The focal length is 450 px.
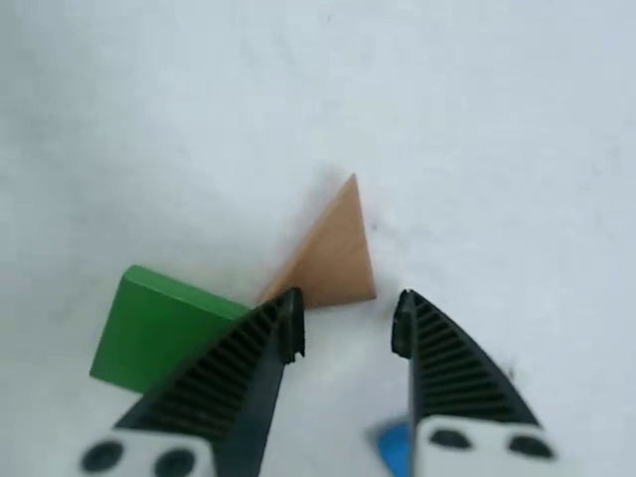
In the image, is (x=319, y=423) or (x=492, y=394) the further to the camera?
(x=319, y=423)

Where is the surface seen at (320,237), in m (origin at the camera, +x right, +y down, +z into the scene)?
(0.002, 0.002, 0.134)

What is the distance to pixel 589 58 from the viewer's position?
117 millimetres

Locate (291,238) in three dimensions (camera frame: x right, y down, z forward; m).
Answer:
(-0.006, 0.002, 0.139)

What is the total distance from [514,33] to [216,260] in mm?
106

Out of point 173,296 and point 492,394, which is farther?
point 173,296

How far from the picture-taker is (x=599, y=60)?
4.62 inches

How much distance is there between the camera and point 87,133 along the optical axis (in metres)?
0.13

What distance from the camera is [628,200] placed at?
129 millimetres

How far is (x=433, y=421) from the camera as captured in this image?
0.08 metres

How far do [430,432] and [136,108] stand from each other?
110mm

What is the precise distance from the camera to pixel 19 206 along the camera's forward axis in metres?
0.14

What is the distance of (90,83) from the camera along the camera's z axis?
0.13 meters

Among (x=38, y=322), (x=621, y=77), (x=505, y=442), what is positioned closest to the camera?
(x=505, y=442)

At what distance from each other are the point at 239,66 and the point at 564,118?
0.292ft

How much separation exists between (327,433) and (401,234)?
0.259 ft

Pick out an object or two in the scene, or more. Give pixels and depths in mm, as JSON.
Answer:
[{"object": "green square", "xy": [160, 329], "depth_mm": 133}, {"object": "tan triangle", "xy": [333, 253], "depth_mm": 135}]

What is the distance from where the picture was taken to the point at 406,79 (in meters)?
0.12
